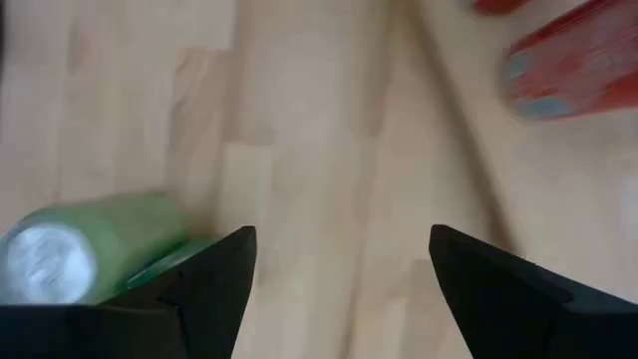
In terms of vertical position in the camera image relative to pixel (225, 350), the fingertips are further up.
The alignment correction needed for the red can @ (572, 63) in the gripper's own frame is 128 mm right and 55 mm up.
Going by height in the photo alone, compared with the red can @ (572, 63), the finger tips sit lower.
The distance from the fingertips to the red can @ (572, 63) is 166 mm.
